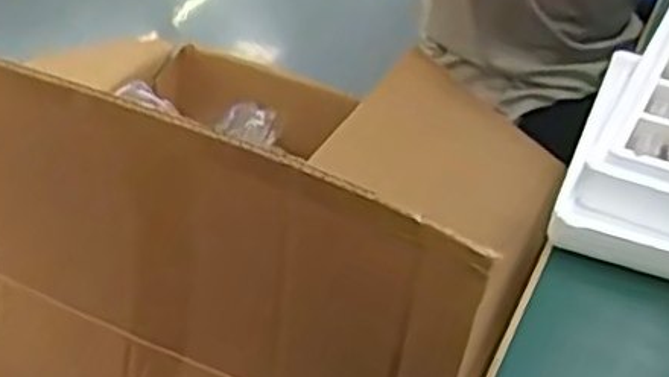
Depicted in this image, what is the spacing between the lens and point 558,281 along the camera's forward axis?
1.708 ft

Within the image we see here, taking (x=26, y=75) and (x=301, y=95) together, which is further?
(x=301, y=95)

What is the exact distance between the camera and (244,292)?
0.550 metres

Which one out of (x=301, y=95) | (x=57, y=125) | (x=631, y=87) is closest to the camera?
(x=57, y=125)

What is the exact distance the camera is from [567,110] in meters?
1.056

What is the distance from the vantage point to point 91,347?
25.14 inches

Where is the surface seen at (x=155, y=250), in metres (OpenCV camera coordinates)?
(-0.120, 0.041, 0.566)

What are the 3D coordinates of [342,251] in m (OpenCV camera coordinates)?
(0.004, 0.036, 0.483)

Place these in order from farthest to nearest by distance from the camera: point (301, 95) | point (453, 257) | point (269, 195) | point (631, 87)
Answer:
point (301, 95) → point (631, 87) → point (269, 195) → point (453, 257)

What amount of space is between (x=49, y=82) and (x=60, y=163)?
0.069 meters

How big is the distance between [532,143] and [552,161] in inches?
1.02

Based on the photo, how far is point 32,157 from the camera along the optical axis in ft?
1.853

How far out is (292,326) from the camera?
0.546 metres

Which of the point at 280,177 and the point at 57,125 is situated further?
the point at 57,125

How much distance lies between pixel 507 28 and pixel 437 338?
2.599 feet

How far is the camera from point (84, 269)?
1.999ft

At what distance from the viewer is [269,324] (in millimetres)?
556

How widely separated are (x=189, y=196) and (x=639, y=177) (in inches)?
10.48

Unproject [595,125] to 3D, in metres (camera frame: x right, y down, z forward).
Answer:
(0.165, -0.039, 0.569)

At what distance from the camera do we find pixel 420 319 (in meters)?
0.487

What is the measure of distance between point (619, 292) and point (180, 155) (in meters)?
0.266

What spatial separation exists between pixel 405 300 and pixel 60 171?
0.248m

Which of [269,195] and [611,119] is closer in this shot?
[269,195]
